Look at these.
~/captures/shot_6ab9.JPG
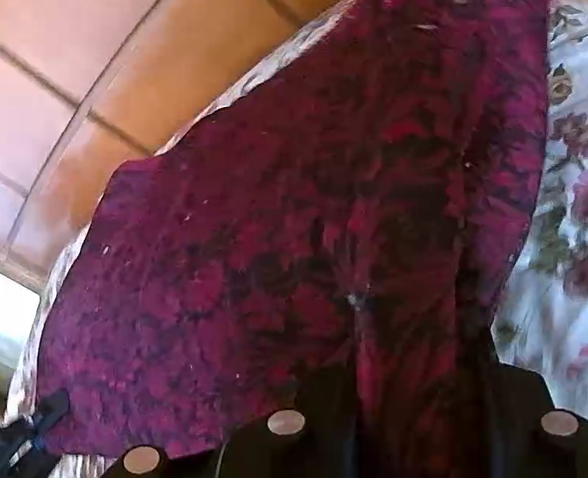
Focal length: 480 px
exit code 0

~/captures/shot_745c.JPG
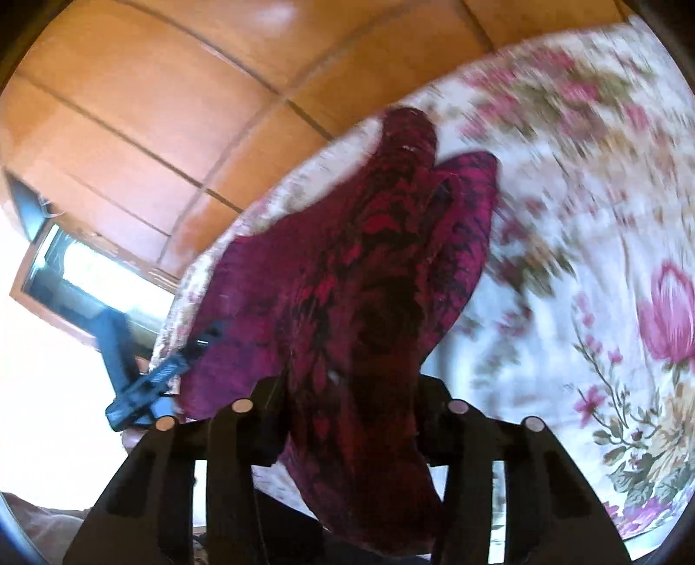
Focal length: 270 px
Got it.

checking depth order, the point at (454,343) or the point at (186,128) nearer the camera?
point at (454,343)

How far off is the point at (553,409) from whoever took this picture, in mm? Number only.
104

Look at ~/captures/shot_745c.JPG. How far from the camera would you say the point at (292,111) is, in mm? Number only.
454

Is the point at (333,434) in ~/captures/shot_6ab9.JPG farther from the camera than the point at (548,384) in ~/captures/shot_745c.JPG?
no

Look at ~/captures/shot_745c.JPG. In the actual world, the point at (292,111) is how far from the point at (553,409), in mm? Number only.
605

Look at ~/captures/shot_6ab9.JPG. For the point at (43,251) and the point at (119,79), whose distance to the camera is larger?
point at (43,251)

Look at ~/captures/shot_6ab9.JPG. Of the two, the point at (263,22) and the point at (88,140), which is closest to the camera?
point at (263,22)

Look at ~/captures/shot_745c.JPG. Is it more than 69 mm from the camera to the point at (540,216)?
yes

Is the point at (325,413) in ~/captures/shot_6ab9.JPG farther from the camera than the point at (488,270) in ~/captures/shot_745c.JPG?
no

